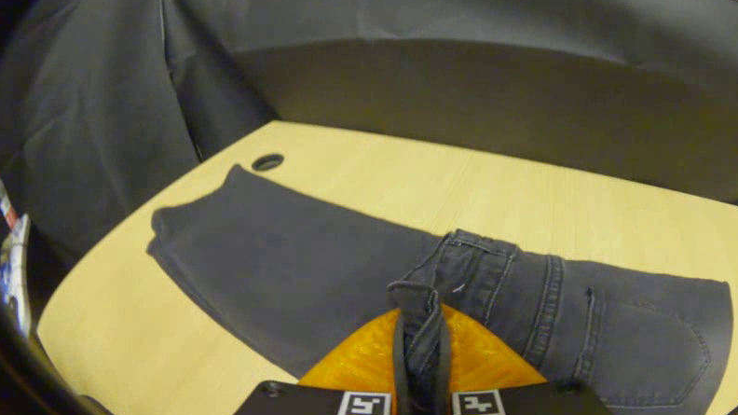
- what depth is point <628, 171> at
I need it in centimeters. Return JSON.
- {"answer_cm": 30.5}
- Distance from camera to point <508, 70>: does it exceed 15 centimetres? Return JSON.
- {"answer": true}
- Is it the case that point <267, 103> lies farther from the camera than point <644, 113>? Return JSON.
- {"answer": true}
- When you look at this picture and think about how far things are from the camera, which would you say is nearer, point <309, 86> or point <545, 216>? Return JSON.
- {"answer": "point <545, 216>"}
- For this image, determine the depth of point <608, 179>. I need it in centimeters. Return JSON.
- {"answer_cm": 31.7}
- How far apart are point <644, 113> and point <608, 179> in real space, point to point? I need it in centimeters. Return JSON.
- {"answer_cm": 12.2}
